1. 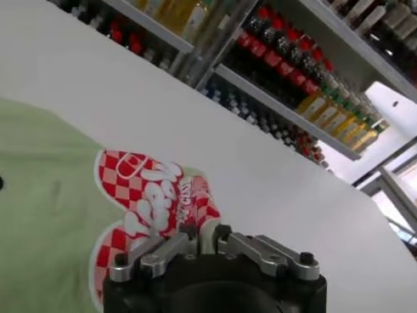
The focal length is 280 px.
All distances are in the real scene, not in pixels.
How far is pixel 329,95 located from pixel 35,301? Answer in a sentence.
The real-world distance between pixel 329,95 and pixel 35,301 is approximately 128.8cm.
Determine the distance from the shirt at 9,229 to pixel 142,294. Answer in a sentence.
Measured point to point, the shirt at 9,229 and pixel 142,294 are 11.1cm apart.
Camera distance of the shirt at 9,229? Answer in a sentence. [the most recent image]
The distance from the camera to the shirt at 9,229 is 18.0cm.
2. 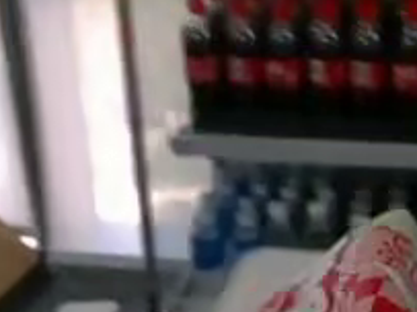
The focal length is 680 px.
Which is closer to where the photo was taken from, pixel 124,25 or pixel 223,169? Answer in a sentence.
Looking at pixel 124,25 and pixel 223,169, what sits nearer the lens is pixel 124,25.
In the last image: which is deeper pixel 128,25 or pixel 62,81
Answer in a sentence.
Between pixel 128,25 and pixel 62,81, the more distant from the lens is pixel 62,81.
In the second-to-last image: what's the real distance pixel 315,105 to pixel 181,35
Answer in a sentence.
The 3D distance between pixel 315,105 and pixel 181,35 comes to 63.3cm.
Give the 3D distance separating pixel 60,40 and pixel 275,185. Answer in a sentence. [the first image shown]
Pixel 275,185 lies at a distance from pixel 60,40 of about 40.6cm.
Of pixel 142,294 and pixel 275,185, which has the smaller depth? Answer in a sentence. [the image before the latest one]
Depth-wise, of pixel 142,294 and pixel 275,185, the nearer is pixel 142,294.
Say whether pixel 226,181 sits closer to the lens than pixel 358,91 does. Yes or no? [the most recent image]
No.
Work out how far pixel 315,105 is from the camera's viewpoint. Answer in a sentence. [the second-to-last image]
Pixel 315,105 is at a depth of 122.7cm.
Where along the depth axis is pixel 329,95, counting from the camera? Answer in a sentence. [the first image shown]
Pixel 329,95 is at a depth of 123.7cm.
